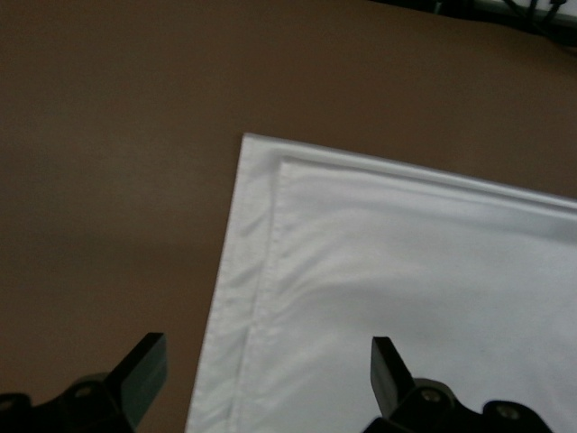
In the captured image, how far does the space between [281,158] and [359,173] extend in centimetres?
7.8

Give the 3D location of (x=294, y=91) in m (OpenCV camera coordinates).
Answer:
(0.003, -0.128, 0.346)

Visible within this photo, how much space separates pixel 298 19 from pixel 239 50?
2.62 inches

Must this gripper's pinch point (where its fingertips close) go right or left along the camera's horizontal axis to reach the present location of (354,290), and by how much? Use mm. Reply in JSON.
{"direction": "right", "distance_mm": 75}

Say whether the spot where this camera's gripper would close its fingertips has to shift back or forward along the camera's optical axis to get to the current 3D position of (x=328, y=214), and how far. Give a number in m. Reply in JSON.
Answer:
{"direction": "forward", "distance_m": 0.186}

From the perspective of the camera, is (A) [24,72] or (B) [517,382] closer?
(A) [24,72]

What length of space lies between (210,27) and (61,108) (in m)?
0.167

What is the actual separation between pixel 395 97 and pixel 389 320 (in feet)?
0.742

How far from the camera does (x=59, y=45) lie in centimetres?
33.8

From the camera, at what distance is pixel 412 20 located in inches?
13.61

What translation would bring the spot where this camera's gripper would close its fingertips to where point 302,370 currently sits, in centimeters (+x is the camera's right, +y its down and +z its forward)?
(2.2, 9.2, 19.4)

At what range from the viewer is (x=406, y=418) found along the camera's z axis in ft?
0.303

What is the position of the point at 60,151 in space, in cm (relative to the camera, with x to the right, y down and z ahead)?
(-22.8, -6.9, 34.3)

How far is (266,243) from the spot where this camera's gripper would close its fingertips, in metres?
0.191

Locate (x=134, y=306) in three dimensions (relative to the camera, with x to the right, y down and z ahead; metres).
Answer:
(-0.158, 0.087, 0.352)

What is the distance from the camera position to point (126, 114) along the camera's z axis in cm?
34.3

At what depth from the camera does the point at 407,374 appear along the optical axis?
0.117 m

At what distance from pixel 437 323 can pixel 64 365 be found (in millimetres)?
385

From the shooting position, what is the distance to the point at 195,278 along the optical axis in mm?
352

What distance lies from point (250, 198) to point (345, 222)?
0.322 ft

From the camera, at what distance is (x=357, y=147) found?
1.150 feet

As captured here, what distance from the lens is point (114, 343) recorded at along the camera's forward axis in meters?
0.353

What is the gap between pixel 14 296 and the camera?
1.141 ft

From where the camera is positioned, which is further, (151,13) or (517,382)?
(517,382)
